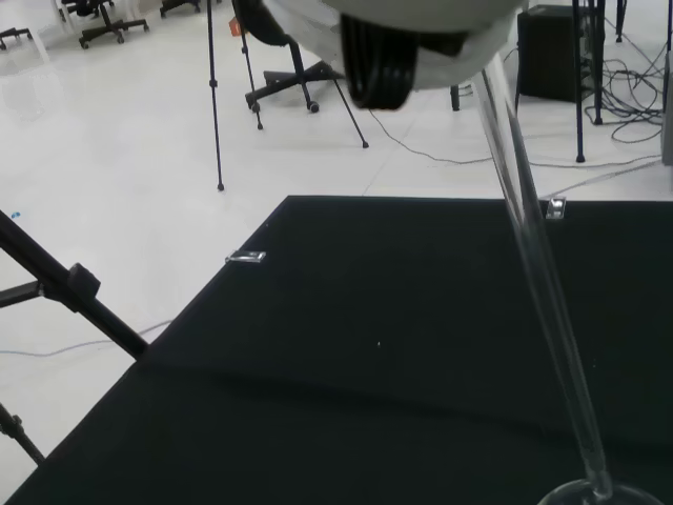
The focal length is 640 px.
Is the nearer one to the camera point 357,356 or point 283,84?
point 357,356

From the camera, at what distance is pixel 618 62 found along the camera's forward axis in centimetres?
318.8

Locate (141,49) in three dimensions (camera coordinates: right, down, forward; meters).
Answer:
(-1.564, -1.610, 5.111)

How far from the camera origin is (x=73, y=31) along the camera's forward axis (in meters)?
6.169

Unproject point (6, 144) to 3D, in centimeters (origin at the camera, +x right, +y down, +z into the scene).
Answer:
(-191.5, -62.9, 373.4)

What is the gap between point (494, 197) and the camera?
2276 millimetres

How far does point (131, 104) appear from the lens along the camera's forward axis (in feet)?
12.959

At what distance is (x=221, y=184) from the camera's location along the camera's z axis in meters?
2.729

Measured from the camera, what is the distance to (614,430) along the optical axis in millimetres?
456

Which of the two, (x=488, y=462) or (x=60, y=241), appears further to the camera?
(x=60, y=241)

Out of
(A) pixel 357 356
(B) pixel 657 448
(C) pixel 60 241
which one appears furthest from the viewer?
(C) pixel 60 241

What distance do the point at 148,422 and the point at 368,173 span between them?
2.138 m

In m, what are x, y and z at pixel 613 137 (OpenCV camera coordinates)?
(1.061, -0.452, 2.513)

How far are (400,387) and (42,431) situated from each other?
4.682 ft

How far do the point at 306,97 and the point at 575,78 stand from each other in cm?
139.3

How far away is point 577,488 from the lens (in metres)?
0.314

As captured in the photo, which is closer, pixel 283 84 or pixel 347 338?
pixel 347 338

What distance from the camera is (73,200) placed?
291.1 centimetres

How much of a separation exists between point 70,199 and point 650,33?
3.080 metres

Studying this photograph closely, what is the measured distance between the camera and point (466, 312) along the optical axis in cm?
59.3

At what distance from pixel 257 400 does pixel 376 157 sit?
7.386 feet

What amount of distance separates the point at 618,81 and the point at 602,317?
2778 mm

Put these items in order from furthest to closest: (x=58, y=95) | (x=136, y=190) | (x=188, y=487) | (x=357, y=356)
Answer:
(x=58, y=95)
(x=136, y=190)
(x=357, y=356)
(x=188, y=487)
